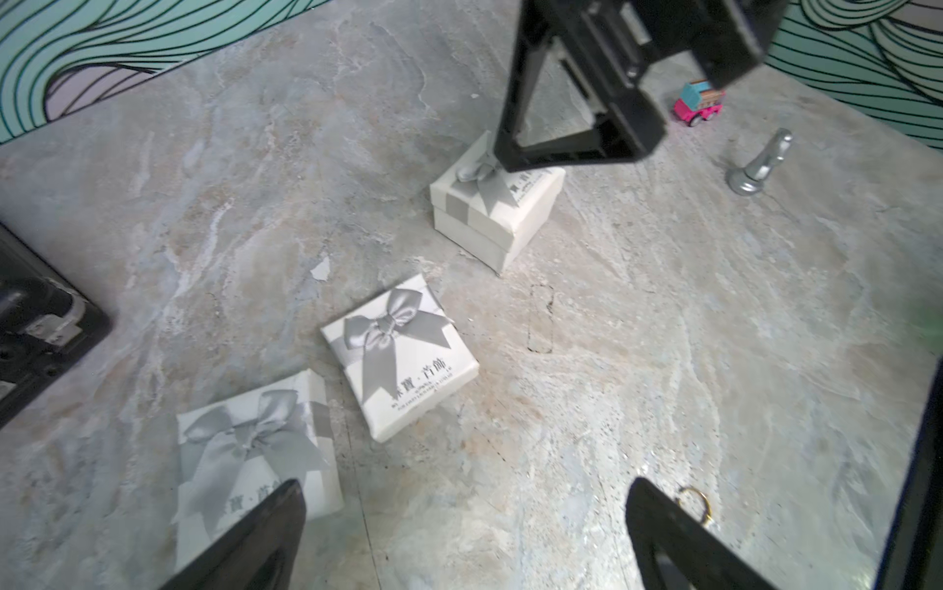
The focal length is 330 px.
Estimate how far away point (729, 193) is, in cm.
32.3
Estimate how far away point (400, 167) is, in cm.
32.0
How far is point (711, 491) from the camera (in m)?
0.214
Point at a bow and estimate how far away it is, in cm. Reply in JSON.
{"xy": [221, 443], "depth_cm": 17.4}
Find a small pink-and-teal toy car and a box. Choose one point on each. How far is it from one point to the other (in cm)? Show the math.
Small pink-and-teal toy car: at (699, 105), depth ≈ 34.2 cm
Box: at (401, 351), depth ≈ 20.4 cm
Gap across the image ≈ 35.7 cm
Depth gap = 34.2 − 20.4 = 13.8 cm
Distance = √(gap across the image² + depth gap²) = √(35.7² + 13.8²) = 38.3 cm
